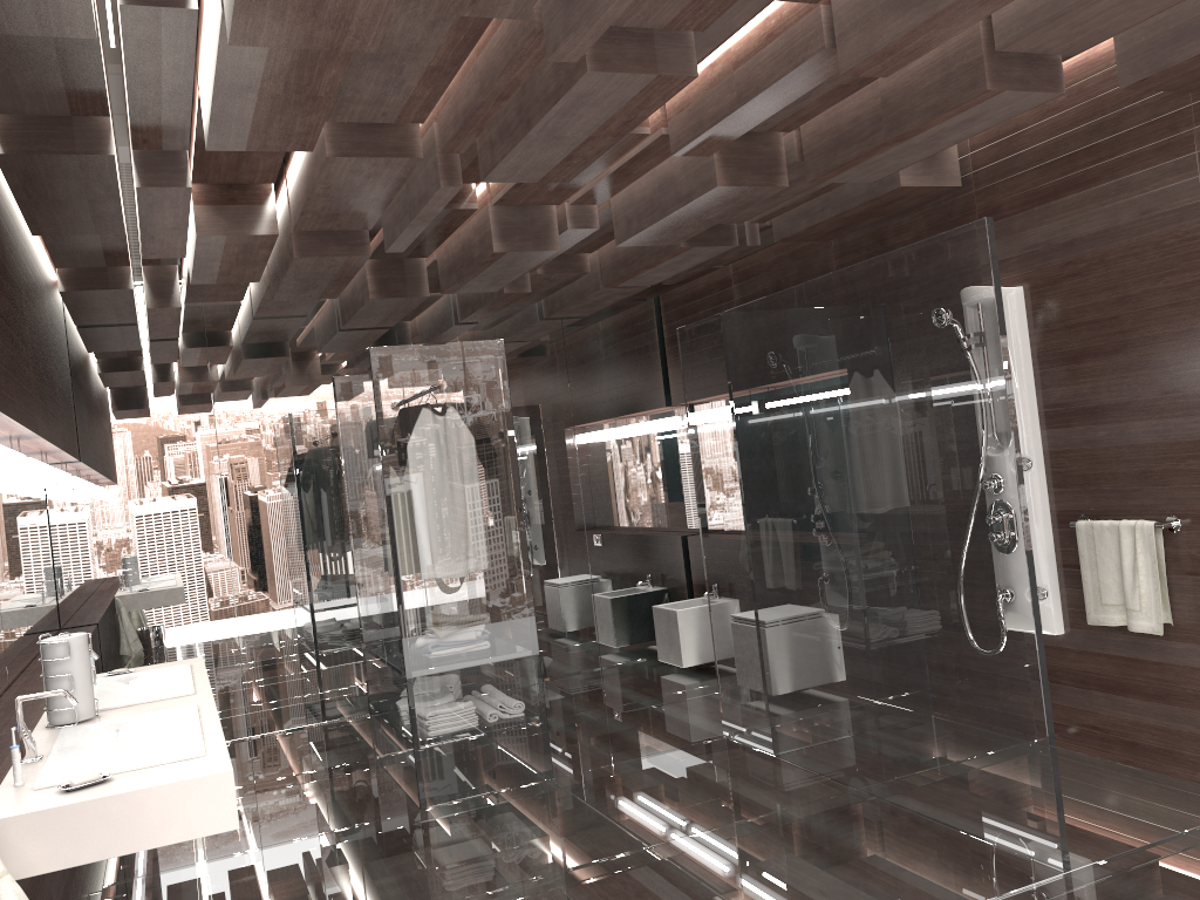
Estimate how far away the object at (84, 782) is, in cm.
227.8
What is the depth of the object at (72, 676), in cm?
303.1
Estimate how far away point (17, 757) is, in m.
2.339
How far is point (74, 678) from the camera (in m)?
2.966
